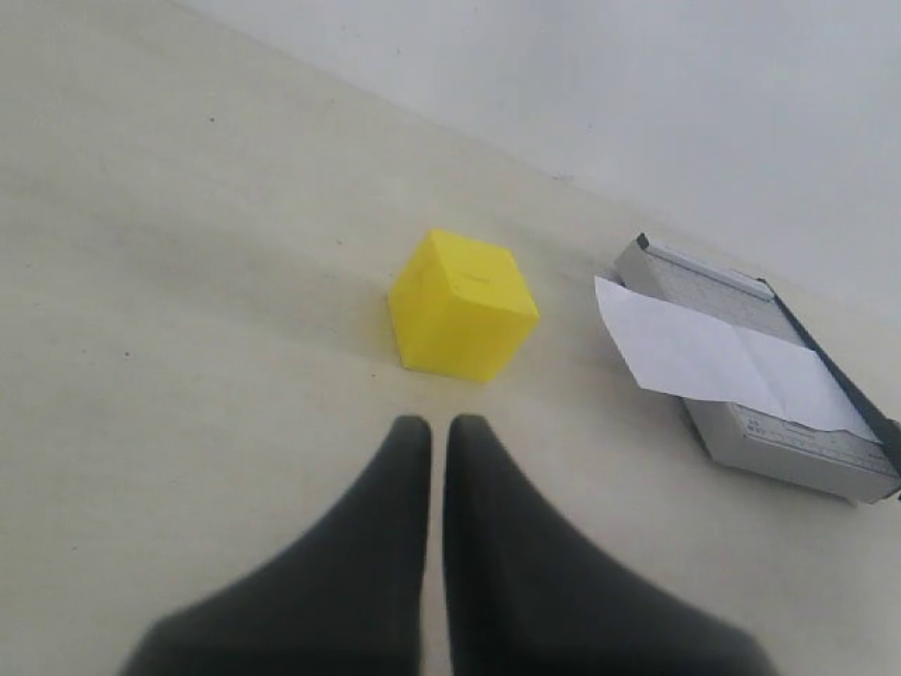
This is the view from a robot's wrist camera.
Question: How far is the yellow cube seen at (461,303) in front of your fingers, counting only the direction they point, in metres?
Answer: 0.238

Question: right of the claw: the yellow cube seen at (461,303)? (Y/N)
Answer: Y

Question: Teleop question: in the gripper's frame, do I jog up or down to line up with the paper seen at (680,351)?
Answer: down

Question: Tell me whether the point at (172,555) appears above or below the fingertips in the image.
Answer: below

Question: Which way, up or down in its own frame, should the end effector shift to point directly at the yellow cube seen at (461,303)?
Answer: down

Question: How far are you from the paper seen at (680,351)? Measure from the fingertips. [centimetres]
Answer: 41.8

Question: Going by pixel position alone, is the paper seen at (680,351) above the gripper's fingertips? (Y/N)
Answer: Y

